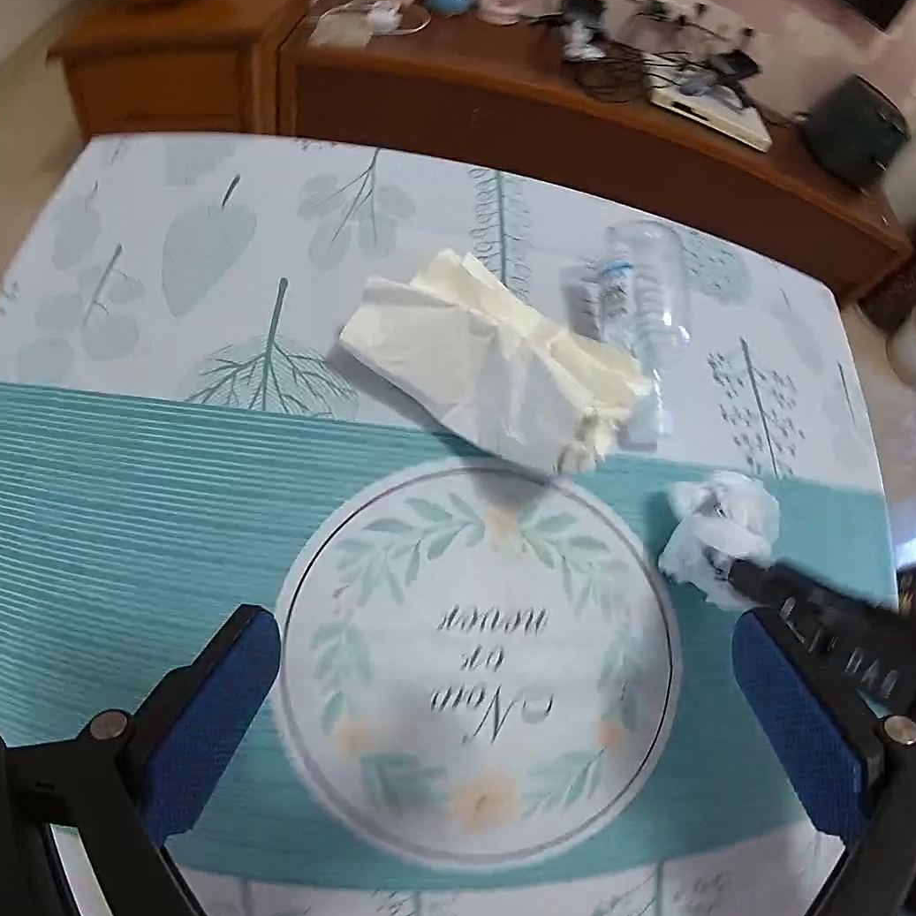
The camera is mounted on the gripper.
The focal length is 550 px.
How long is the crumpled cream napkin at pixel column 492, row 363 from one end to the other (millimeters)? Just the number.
139

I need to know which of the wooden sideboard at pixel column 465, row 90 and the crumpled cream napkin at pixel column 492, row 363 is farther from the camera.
wooden sideboard

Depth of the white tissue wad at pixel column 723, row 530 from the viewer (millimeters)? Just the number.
254

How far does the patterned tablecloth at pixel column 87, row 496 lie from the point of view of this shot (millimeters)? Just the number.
210

